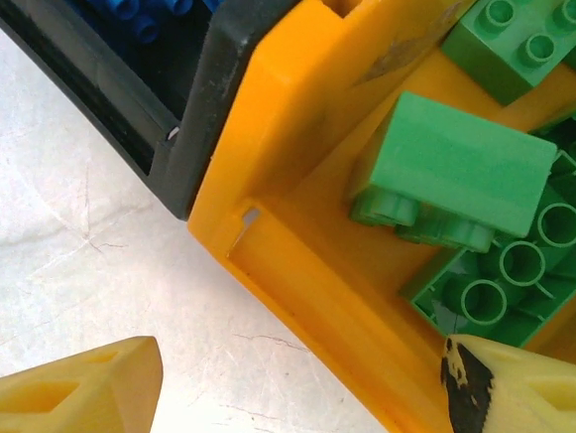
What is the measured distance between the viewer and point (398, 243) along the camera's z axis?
0.138 m

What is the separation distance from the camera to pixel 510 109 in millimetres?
145

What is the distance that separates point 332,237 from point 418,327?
4.2 cm

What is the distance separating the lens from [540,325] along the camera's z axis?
0.118 metres

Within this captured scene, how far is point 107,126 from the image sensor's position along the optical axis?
0.117m

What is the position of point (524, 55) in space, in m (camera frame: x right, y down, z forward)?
(0.079, -0.054, 0.127)

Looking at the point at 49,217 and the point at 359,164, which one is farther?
the point at 49,217

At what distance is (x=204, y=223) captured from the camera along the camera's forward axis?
0.105 meters

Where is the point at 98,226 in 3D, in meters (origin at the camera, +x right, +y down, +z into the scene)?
(-0.071, 0.004, 0.148)

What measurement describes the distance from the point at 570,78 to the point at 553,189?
1.92 inches

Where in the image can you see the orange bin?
(299,130)

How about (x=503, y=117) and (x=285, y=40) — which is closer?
(x=285, y=40)

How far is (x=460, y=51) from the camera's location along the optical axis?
5.49 inches

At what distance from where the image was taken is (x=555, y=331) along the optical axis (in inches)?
5.39

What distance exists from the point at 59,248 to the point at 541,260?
0.167 meters

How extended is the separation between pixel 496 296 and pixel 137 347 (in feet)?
0.337

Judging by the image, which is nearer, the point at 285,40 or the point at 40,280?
the point at 285,40

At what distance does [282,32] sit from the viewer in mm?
66

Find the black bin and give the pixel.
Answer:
[215, 80]
